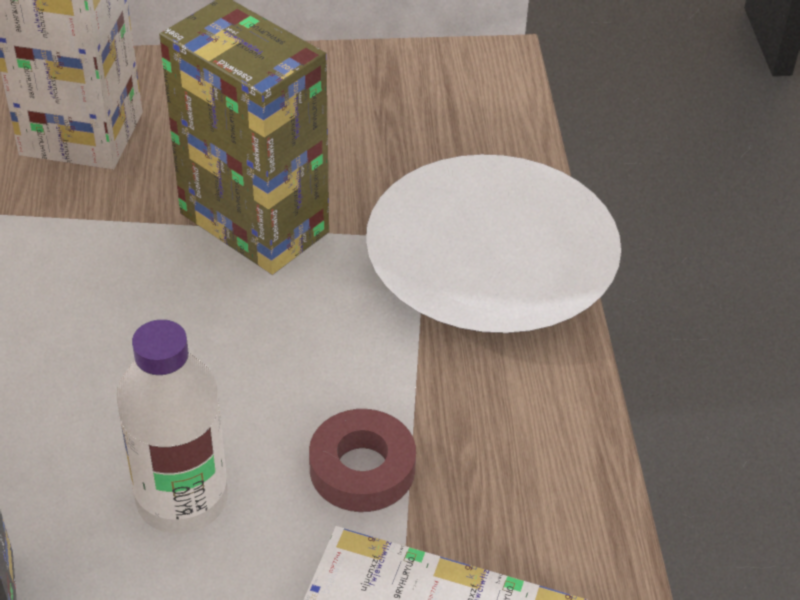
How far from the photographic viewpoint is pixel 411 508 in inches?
35.42

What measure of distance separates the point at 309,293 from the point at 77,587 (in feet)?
0.897

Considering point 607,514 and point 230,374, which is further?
point 230,374

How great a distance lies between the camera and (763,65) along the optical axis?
234.0 centimetres

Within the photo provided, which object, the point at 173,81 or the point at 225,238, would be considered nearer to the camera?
the point at 173,81

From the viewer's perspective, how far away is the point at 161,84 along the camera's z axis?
46.56 inches

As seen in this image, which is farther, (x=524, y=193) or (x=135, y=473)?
(x=524, y=193)

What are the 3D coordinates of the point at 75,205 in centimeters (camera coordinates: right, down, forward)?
(-24.2, -7.0, 108.1)

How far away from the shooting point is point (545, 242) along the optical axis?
105.9 cm

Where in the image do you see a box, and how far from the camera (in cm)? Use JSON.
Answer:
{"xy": [248, 131], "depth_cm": 95.0}

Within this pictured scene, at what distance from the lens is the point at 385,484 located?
0.888 meters

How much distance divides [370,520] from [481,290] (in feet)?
0.684

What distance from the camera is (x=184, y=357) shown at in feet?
2.619

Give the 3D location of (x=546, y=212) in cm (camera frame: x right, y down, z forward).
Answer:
(10.9, -6.5, 107.5)

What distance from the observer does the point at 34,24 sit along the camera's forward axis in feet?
3.350

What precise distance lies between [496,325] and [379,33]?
46.7 cm

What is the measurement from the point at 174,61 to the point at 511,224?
276mm

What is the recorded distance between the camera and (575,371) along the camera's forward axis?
3.216 ft
